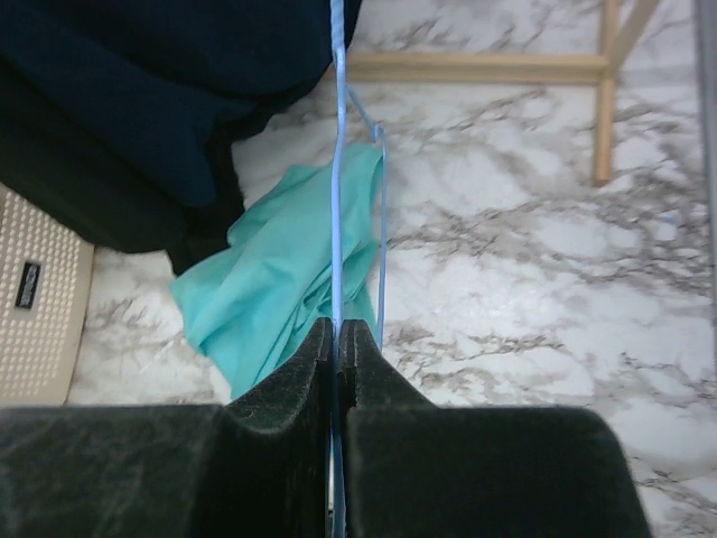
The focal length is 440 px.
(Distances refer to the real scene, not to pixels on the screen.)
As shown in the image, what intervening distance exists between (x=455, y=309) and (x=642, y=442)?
23.7 cm

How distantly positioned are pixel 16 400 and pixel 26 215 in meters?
0.218

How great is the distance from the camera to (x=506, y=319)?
1.668ft

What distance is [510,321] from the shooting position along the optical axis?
1.665 feet

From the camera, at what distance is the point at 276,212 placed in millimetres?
538

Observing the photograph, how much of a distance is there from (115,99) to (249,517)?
1.148ft

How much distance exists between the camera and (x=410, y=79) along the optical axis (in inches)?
22.97

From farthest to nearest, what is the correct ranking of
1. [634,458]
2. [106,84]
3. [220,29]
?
[634,458] > [220,29] > [106,84]

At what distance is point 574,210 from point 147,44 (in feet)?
1.517

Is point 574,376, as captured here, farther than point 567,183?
No

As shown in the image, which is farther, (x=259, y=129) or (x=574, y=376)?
(x=259, y=129)

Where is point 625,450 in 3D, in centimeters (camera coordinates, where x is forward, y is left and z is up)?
(46.1, -28.0, -18.9)

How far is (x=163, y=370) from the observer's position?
22.84 inches

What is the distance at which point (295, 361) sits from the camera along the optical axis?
0.102 meters

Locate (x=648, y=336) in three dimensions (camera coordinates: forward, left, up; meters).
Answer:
(0.476, -0.314, -0.072)

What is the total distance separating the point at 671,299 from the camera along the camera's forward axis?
0.479m

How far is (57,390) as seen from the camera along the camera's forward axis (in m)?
0.572
